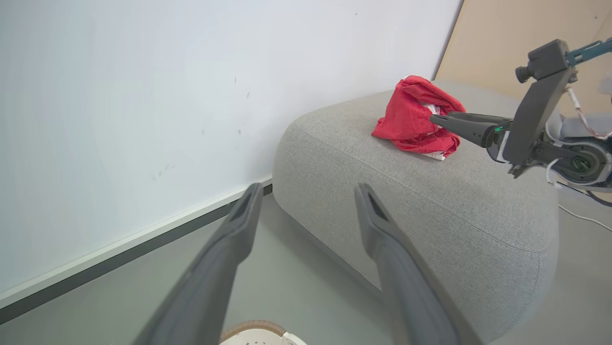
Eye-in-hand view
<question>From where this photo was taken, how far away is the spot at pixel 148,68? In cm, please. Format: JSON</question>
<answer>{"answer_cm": 38.5}</answer>
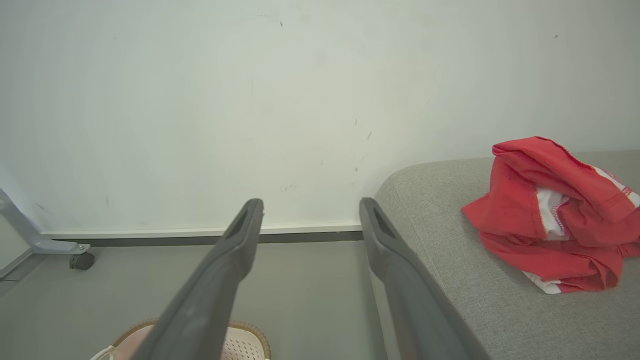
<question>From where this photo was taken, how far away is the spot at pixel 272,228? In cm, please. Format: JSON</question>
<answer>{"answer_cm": 75.1}</answer>
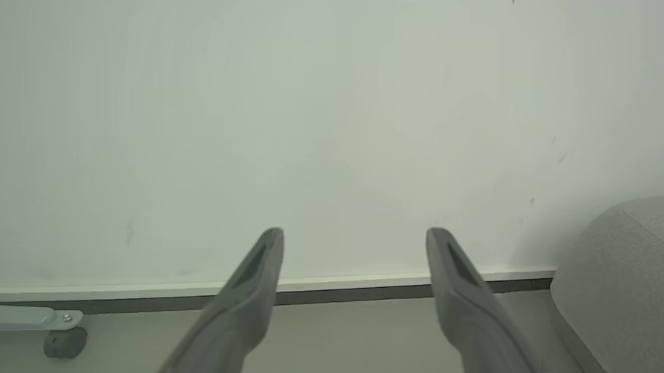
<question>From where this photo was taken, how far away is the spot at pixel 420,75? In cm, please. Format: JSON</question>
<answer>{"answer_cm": 56.2}</answer>
